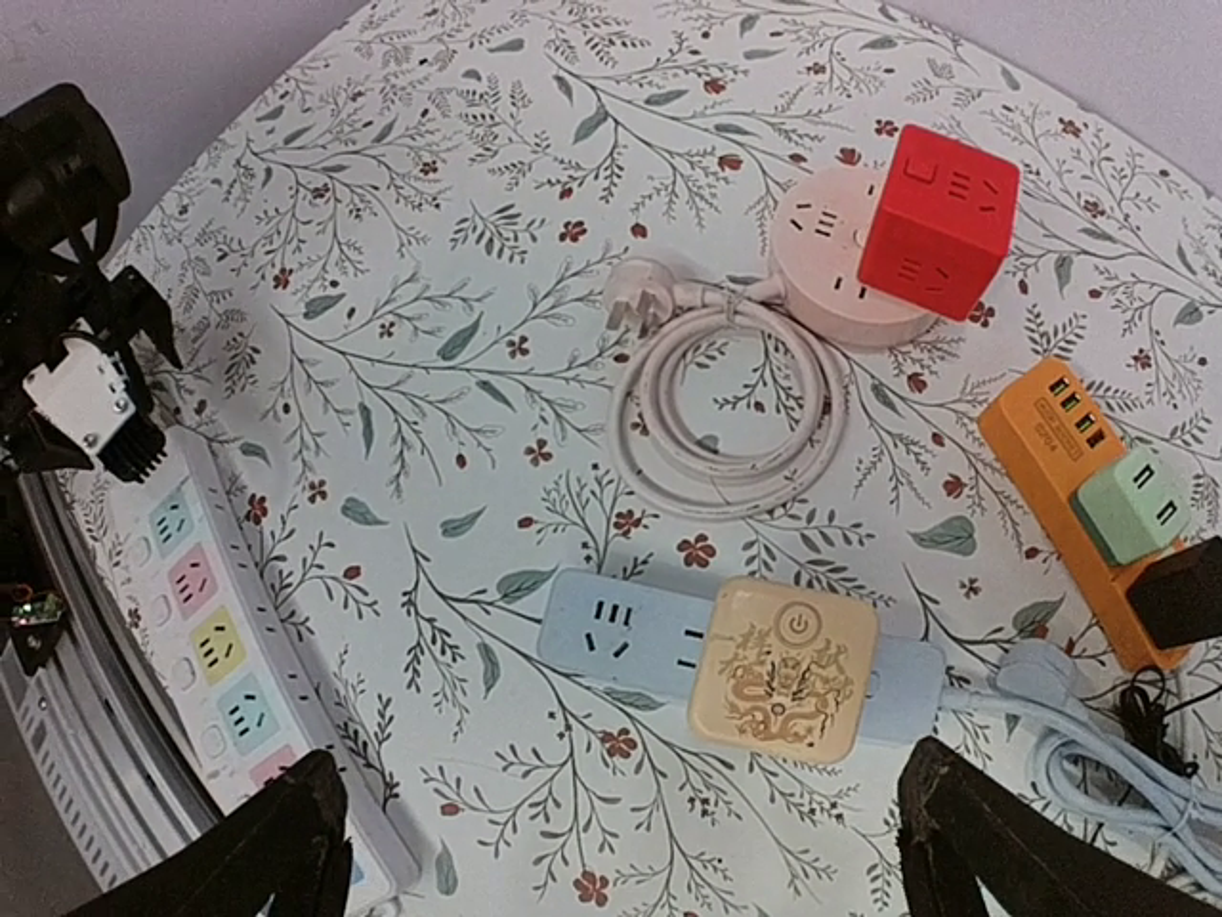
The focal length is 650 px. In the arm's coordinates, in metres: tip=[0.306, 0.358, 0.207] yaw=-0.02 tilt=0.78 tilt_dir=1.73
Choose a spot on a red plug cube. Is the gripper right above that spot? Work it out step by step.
Red plug cube: at (936, 253)
Going straight down, the gripper lands at: (681, 729)
Offset right in the picture ≈ 0.119 m
Offset up in the picture ≈ 0.177 m
Picture right, in the arm's axes = (cos(yaw), sin(yaw)) = (cos(-0.02), sin(-0.02)) = (1.000, -0.020)
Picture up, in the arm's axes = (-sin(yaw), cos(yaw)) = (0.020, 1.000)
Move = offset right * picture right + offset up * picture up = 0.119 * (1.000, -0.020) + 0.177 * (0.020, 1.000) = (0.123, 0.175) m
Goal = tip + move = (0.306, 0.358) + (0.123, 0.175) = (0.429, 0.533) m
Length of the move = sqrt(0.123^2 + 0.175^2) = 0.214 m
Lined up (within 0.02 m)? 0.214 >= 0.02, so no
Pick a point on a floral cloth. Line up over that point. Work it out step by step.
Floral cloth: at (379, 262)
Going straight down, the gripper lands at: (681, 729)
Offset right in the picture ≈ -0.183 m
Offset up in the picture ≈ 0.264 m
Picture right, in the arm's axes = (cos(yaw), sin(yaw)) = (cos(-0.02), sin(-0.02)) = (1.000, -0.020)
Picture up, in the arm's axes = (-sin(yaw), cos(yaw)) = (0.020, 1.000)
Move = offset right * picture right + offset up * picture up = -0.183 * (1.000, -0.020) + 0.264 * (0.020, 1.000) = (-0.178, 0.268) m
Goal = tip + move = (0.306, 0.358) + (-0.178, 0.268) = (0.128, 0.626) m
Length of the move = sqrt((-0.178)^2 + 0.268^2) = 0.322 m
Lined up before the move (within 0.02 m)? 0.322 >= 0.02, so no
